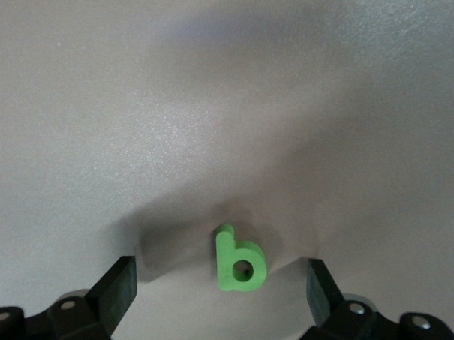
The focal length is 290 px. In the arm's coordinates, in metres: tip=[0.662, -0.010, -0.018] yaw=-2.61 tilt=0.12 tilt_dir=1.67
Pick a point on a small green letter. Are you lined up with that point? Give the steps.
Small green letter: at (232, 251)
Where the gripper would land: (222, 273)
Gap right in the image ~ 0.008 m
Gap up in the image ~ 0.024 m
Image right, in the arm's axes = (cos(yaw), sin(yaw)) = (cos(-2.61), sin(-2.61)) = (-0.862, -0.507)
Image up, in the arm's axes = (-sin(yaw), cos(yaw)) = (0.507, -0.862)
Move = gap right * image right + gap up * image up = 0.008 * (-0.862, -0.507) + 0.024 * (0.507, -0.862) = (0.005, -0.025) m
New position = tip + move = (0.662, -0.010) + (0.005, -0.025) = (0.667, -0.035) m
Distance to move = sqrt(0.005**2 + (-0.025)**2) = 0.025 m
Lined up (within 0.02 m)? 0.025 >= 0.02, so no
